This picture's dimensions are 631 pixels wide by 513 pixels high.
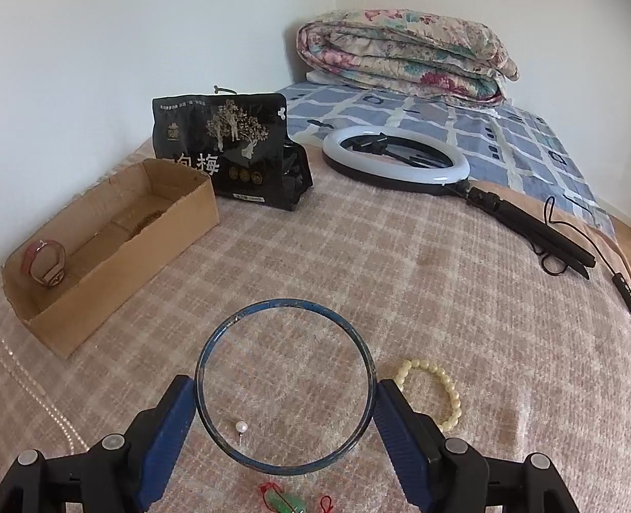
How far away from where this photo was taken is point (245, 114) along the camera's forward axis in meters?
0.342

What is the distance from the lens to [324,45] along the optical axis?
0.937 metres

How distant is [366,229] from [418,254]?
0.067 meters

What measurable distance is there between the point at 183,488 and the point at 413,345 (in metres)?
0.213

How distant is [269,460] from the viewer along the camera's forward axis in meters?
0.181

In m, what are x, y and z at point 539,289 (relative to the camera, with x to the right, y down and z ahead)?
(0.263, 0.028, 0.299)

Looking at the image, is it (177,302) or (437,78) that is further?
(437,78)

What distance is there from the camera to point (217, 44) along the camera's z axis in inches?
27.36

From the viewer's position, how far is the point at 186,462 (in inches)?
6.89

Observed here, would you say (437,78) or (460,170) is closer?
(460,170)

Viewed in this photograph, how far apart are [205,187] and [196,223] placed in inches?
1.69

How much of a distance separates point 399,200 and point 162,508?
42.7cm

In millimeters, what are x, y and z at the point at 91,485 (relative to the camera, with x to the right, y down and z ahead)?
(-51, 51, 44)

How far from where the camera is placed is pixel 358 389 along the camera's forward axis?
0.222 m

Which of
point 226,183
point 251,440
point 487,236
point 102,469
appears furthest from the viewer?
point 226,183

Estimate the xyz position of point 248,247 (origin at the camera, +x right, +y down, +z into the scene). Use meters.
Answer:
(-0.073, -0.010, 0.343)

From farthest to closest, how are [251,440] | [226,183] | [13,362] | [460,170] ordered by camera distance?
[460,170] > [226,183] > [13,362] > [251,440]

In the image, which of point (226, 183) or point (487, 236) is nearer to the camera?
point (487, 236)

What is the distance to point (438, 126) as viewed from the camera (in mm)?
725

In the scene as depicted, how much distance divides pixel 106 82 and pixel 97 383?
0.573 m

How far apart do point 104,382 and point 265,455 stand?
161mm

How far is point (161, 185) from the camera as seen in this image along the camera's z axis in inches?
16.45

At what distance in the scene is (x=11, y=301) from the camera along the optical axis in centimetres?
20.3
